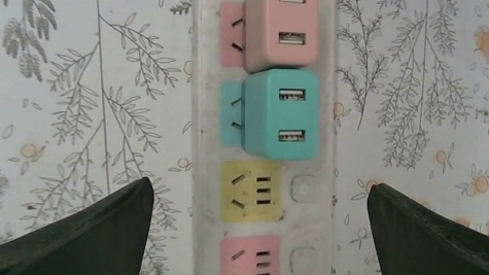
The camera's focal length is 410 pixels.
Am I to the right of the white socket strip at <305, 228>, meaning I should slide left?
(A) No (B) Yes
(A) No
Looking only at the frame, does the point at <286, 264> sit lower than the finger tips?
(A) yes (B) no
(A) yes
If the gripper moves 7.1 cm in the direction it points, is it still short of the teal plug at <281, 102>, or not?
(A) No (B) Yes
(A) No
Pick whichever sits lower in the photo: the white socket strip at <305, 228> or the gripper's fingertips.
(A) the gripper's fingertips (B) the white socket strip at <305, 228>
(B) the white socket strip at <305, 228>
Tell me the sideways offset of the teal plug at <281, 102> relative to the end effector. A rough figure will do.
Right 1 cm.
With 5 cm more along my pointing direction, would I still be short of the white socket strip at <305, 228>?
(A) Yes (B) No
(B) No
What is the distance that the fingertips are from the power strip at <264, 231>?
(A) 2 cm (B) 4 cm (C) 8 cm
(C) 8 cm
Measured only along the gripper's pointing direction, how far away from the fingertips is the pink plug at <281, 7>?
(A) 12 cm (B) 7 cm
(B) 7 cm
